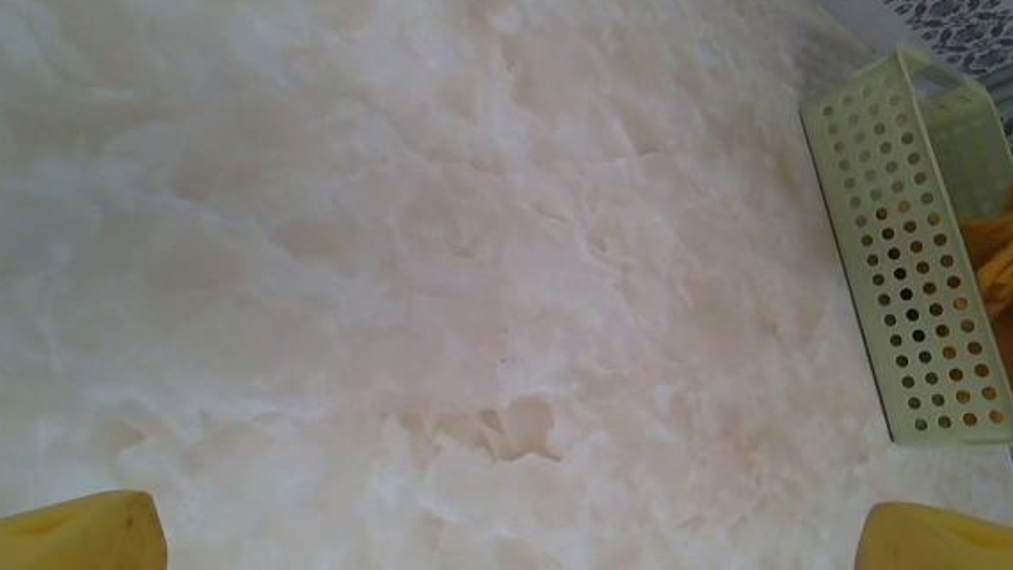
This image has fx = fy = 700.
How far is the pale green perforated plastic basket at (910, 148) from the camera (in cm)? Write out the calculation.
Real size: about 27.0 cm
Opposite edges: (884, 59), (993, 443)
Apparent size = sqrt((993 - 884)^2 + (443 - 59)^2) = 399 px
Distance from the camera = focal length * real size / apparent size = 700 * 27.0 / 399 = 47.4 cm
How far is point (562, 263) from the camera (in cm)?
33.2
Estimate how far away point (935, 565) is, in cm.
7.9
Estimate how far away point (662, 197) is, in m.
0.398
